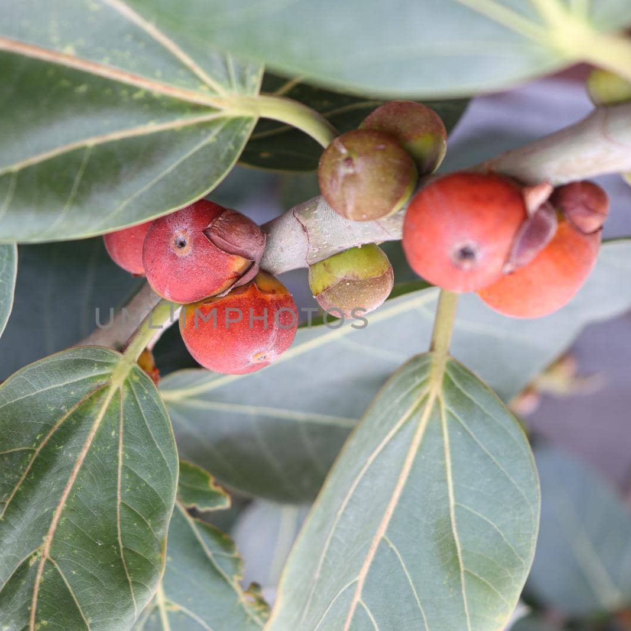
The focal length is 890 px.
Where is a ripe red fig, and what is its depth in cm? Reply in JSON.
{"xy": [201, 252], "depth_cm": 15.2}
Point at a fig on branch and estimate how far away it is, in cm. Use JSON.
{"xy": [546, 275], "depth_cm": 13.5}
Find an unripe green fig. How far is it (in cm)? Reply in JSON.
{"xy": [366, 175], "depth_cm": 13.7}
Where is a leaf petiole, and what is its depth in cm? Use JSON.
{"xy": [294, 116], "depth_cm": 15.3}
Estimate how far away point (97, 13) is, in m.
0.138
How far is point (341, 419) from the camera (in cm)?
22.4
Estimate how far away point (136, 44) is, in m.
0.141
